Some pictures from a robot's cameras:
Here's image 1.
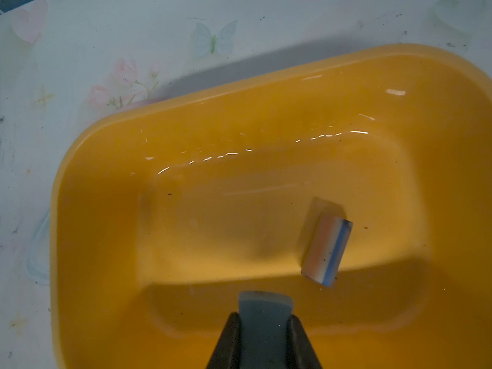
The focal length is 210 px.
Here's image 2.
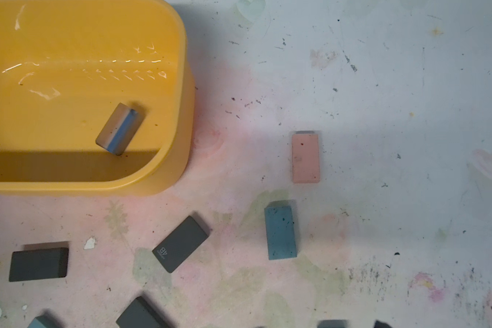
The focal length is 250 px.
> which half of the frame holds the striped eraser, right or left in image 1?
right
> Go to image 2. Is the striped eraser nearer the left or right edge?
left
